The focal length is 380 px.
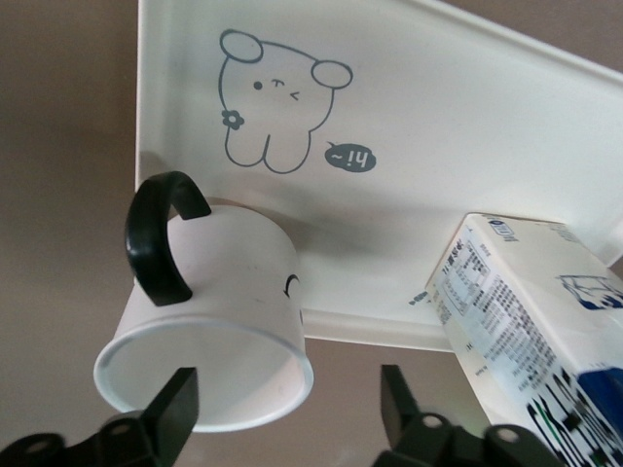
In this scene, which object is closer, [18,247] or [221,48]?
[221,48]

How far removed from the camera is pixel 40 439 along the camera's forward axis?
101 mm

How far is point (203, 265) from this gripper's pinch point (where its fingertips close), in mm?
63

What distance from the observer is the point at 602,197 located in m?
0.228

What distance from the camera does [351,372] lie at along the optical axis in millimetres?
335

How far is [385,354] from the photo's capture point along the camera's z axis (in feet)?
1.054

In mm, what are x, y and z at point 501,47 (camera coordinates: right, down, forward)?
(83, -85, 166)

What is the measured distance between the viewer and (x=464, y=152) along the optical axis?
0.656 ft

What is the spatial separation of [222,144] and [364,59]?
0.254 feet

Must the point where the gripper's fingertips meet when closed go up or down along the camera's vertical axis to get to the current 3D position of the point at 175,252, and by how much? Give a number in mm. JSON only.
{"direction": "up", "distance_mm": 55}

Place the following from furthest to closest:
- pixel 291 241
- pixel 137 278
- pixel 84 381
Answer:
pixel 84 381
pixel 291 241
pixel 137 278

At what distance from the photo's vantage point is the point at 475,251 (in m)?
0.216

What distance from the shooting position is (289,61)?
0.536 ft

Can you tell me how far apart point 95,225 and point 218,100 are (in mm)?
105

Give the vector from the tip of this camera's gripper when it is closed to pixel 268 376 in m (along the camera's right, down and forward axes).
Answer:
(-0.014, 0.012, 0.037)

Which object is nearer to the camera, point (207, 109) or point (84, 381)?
point (207, 109)

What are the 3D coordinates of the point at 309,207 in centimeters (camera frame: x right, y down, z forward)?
(-0.3, -1.7, 21.5)

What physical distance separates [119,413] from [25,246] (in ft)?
0.657

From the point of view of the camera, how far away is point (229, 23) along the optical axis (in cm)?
15.2

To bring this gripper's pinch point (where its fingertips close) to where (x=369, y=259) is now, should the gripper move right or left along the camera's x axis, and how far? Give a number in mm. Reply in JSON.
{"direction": "right", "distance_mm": 46}

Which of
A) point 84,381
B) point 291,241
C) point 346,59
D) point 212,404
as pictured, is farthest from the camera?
point 84,381

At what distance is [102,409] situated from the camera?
0.339 meters

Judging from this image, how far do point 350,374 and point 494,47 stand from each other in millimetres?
273

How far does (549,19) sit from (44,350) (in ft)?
1.218

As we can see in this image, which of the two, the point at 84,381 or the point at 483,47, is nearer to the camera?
the point at 483,47

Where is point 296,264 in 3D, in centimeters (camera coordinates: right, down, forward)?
(-1.1, 1.5, 21.8)

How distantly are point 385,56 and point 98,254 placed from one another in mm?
194
